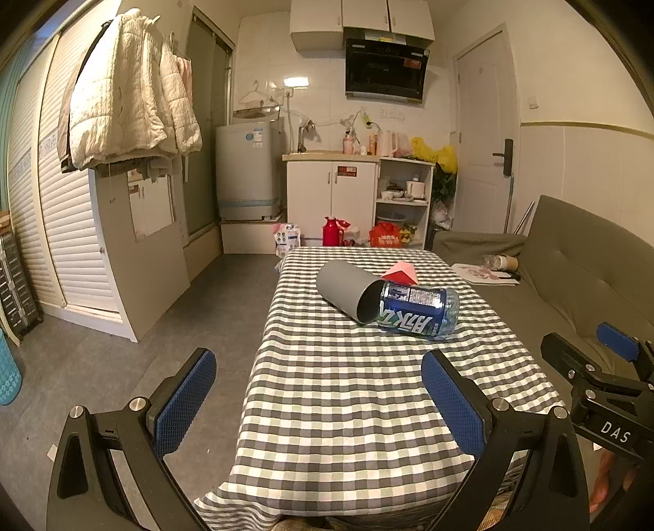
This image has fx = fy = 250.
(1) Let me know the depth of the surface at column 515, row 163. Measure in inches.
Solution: around 42.9 inches
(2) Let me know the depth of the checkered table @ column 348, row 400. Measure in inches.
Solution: around 9.4 inches
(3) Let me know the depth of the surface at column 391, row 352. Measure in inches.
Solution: around 12.0 inches
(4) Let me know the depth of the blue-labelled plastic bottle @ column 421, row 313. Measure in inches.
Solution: around 11.9 inches
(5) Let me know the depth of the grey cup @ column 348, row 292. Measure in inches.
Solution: around 13.5 inches
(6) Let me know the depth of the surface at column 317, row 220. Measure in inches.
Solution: around 78.6 inches
